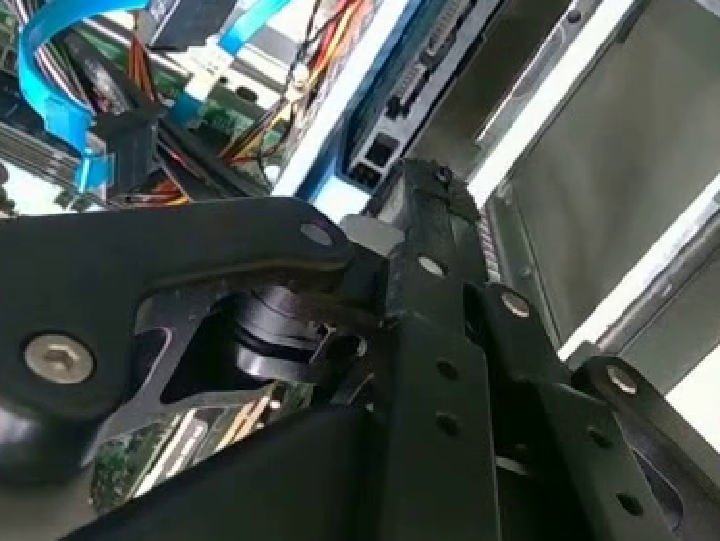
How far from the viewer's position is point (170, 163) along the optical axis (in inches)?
10.11

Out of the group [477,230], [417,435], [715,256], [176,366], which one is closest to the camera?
[417,435]

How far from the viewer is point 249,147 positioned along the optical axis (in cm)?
27.2

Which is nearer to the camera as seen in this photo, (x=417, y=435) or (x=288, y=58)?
(x=417, y=435)

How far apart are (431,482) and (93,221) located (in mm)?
50

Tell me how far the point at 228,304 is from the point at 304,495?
40 mm

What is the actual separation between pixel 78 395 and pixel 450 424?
3.8cm

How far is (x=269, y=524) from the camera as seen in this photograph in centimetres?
6.9

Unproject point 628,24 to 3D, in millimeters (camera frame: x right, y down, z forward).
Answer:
(105, -96, 294)

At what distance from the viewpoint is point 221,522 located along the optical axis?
67mm

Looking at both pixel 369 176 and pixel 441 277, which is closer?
pixel 441 277

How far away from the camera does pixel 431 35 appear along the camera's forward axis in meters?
0.165

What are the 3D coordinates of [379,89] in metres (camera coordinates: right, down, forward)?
(0.005, -0.042, 0.178)

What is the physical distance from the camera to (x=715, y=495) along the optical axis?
100 millimetres

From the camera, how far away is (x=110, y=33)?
309mm

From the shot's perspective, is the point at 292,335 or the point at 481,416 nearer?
the point at 481,416

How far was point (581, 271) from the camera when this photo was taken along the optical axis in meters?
0.245

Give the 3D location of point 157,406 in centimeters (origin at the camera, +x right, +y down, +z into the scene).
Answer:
(-2.6, 1.7, 9.9)

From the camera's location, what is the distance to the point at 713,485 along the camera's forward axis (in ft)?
0.332

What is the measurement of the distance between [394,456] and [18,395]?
34mm

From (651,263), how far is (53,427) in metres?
0.143

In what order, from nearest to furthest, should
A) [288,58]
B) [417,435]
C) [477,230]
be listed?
[417,435]
[477,230]
[288,58]
